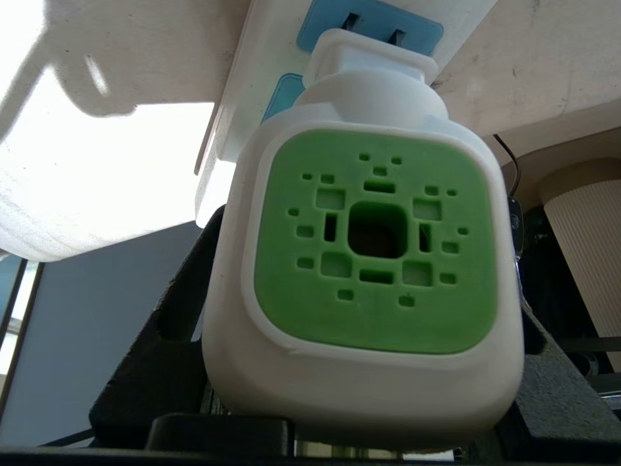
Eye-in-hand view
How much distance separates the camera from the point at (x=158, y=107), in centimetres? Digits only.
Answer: 16.3
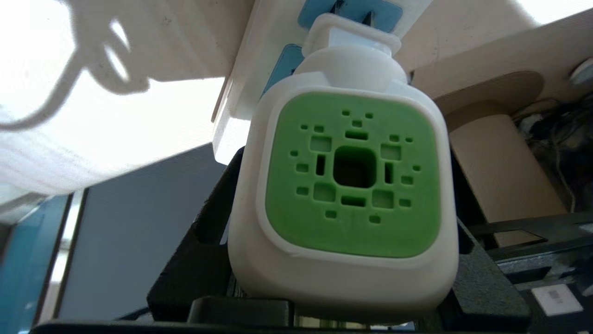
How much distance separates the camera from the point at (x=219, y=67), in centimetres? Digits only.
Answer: 15.8
